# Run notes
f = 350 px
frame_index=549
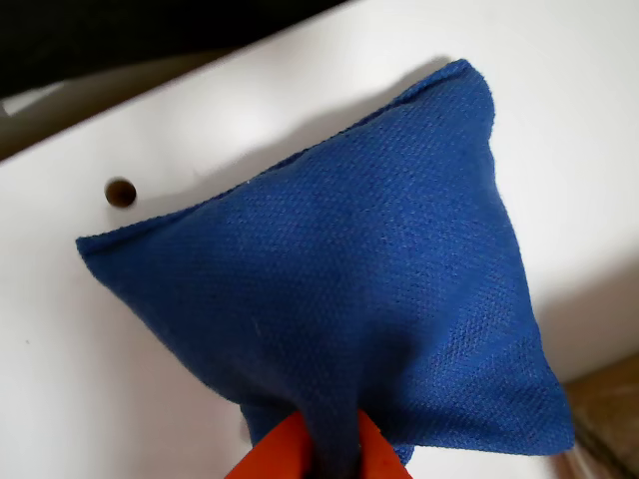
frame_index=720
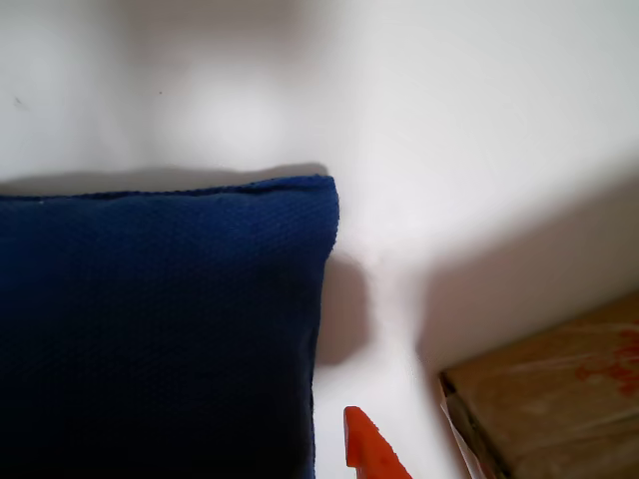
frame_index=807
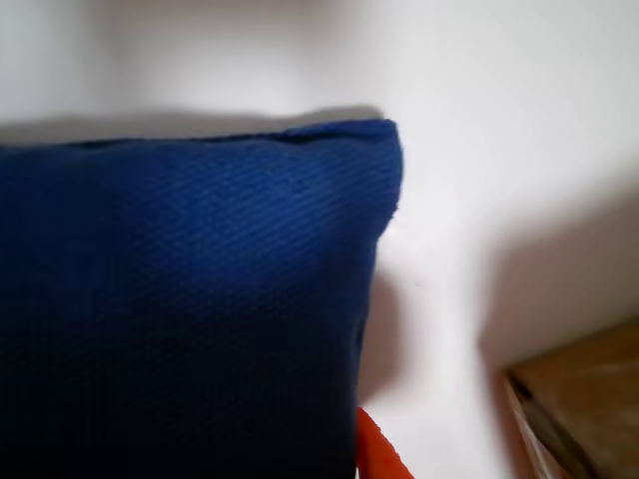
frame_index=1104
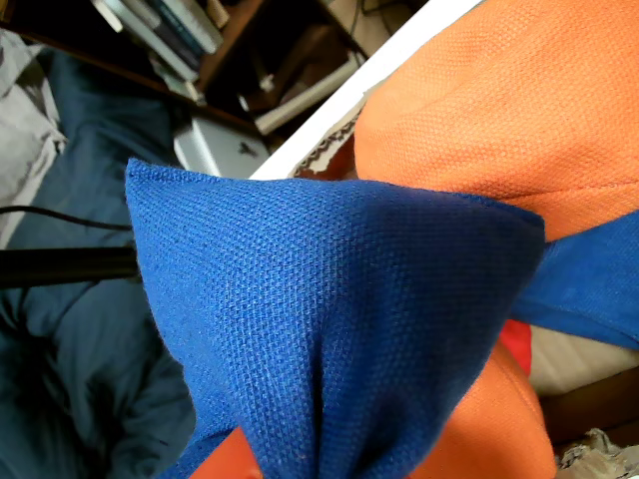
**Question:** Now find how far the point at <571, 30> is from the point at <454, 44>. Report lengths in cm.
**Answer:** 2.5 centimeters

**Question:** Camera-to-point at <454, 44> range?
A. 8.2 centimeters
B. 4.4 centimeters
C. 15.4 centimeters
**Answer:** A

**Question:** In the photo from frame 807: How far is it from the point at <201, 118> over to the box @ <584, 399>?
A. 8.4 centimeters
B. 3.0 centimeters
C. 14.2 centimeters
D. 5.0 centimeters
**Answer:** A

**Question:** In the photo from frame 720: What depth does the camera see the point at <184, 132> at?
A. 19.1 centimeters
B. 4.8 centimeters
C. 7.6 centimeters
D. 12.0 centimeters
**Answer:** C

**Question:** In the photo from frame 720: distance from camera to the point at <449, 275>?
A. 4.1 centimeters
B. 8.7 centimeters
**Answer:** B

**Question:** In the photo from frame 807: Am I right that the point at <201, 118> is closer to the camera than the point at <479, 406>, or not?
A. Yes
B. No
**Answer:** A

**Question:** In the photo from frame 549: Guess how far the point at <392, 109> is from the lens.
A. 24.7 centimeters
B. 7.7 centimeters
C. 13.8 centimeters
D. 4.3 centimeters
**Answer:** B

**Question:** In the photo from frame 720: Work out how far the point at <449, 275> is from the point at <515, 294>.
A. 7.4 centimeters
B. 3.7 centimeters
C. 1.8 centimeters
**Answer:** C

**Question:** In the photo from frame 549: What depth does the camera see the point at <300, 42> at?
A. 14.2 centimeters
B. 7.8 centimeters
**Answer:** B

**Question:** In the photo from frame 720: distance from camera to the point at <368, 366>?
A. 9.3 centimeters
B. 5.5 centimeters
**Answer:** A

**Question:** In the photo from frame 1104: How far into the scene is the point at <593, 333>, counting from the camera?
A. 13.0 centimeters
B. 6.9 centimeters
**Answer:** A

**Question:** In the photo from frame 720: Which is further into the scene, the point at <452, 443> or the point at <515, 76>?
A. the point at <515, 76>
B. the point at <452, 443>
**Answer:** B

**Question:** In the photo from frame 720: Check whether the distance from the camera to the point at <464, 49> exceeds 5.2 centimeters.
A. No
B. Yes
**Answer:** B

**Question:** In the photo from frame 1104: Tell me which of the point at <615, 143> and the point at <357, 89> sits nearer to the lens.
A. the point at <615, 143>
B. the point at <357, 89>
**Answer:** A

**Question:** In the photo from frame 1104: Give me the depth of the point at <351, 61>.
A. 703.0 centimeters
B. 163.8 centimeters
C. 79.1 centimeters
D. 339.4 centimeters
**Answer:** C

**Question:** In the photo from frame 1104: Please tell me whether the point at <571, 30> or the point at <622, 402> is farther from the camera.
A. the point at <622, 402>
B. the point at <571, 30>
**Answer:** A

